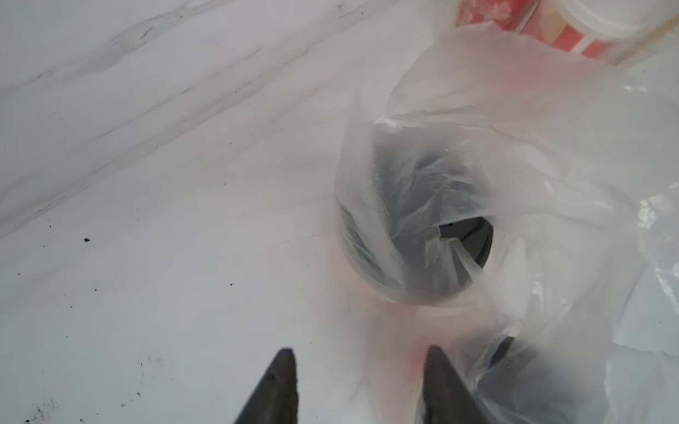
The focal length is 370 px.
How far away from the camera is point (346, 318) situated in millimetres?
361

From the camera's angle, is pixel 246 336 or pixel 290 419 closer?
pixel 290 419

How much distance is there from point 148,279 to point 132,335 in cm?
4.4

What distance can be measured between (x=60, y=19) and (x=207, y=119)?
0.711 ft

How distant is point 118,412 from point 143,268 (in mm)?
108

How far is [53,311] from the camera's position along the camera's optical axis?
0.353m

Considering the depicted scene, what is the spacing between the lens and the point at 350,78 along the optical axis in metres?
0.425

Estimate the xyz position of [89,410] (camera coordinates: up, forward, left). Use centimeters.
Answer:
(-14.8, 33.7, 20.2)

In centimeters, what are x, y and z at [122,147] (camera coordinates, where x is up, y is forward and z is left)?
(6.6, 39.2, 22.4)

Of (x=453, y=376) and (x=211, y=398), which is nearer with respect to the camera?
(x=453, y=376)

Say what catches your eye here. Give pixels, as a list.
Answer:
- thin clear plastic carrier bag [553, 182]

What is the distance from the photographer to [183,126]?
1.314ft

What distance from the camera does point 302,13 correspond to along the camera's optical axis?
44.6 centimetres

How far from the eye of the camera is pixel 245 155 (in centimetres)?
39.6

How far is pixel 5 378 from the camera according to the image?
13.37 inches

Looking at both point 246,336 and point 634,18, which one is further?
point 246,336

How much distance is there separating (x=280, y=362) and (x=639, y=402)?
413 millimetres

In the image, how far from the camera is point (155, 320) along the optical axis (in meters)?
0.354
